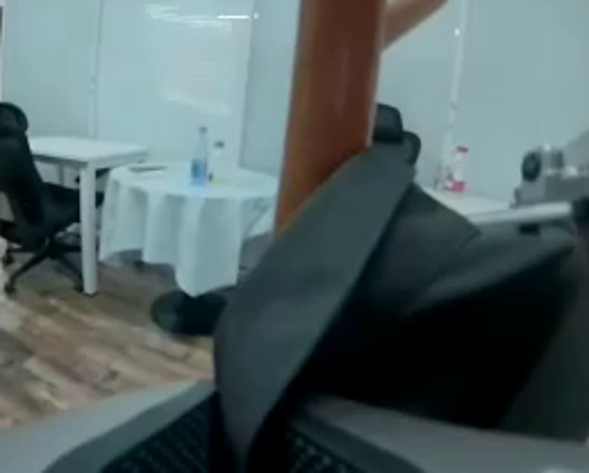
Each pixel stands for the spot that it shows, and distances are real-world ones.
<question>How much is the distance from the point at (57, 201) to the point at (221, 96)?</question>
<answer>Approx. 1.13 metres</answer>
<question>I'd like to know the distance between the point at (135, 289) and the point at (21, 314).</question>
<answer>Approx. 0.64 metres</answer>
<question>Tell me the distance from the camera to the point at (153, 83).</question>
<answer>Approx. 1.90 metres</answer>
